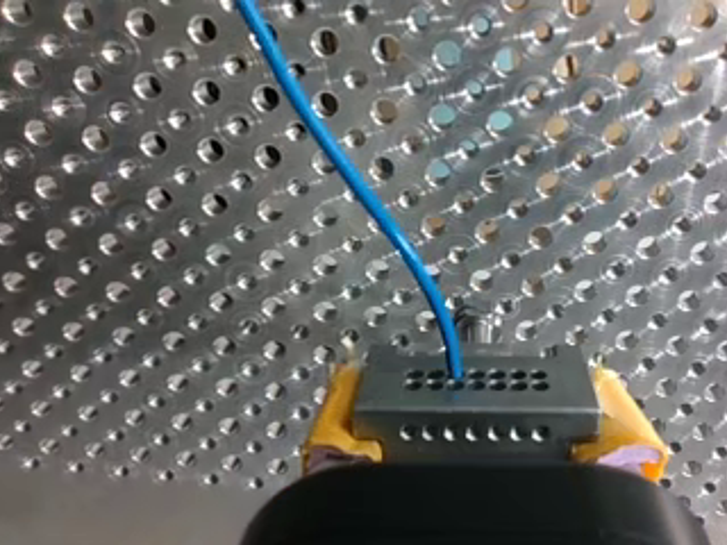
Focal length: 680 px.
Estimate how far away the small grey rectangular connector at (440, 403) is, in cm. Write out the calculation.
Real size ≈ 4.1 cm
Opposite edges: (355, 403), (596, 403)
Apparent size = 596 − 355 = 241 px
Depth = focal length × real size / apparent size = 680 × 4.1 / 241 = 11.6 cm
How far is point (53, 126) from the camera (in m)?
0.241
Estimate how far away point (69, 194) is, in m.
0.252
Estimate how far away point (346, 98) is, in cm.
23.5
